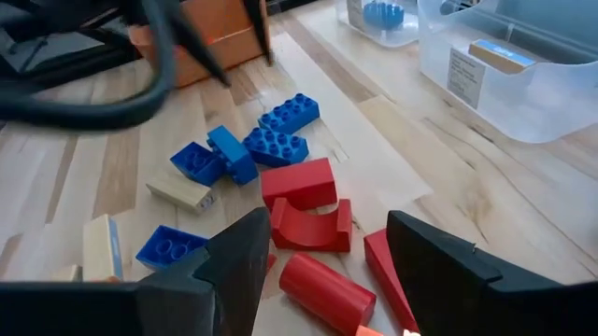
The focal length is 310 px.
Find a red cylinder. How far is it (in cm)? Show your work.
Location: (327, 293)
Opposite edges: (314, 313), (338, 273)
Apparent size = √((338 - 314)² + (313 - 273)²) = 47 px
True size ≈ 2.9 cm
Distance from the camera = focal length × true size / apparent size = 310 × 2.9 / 47 = 19.1 cm
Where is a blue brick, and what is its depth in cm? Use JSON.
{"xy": [295, 113], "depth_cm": 34.1}
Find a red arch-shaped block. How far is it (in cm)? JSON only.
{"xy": [306, 231], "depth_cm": 24.0}
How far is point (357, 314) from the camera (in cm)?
17.7
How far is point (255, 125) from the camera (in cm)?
37.0
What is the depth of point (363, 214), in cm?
25.4
